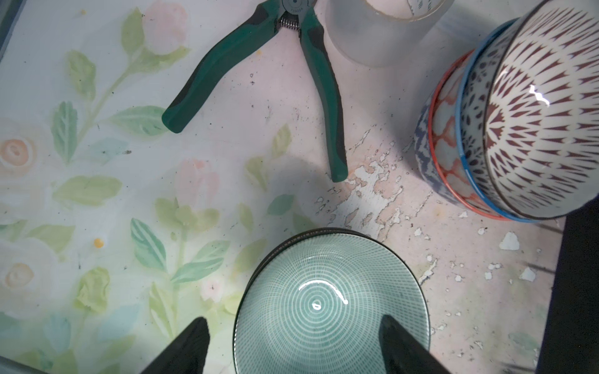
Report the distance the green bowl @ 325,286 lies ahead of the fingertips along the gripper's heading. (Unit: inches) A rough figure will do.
2 inches
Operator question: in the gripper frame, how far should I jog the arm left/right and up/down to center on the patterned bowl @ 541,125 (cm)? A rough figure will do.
19 centimetres right and 7 centimetres up
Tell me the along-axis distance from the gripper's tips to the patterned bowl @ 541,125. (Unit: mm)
101 millimetres
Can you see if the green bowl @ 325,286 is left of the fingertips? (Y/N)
N
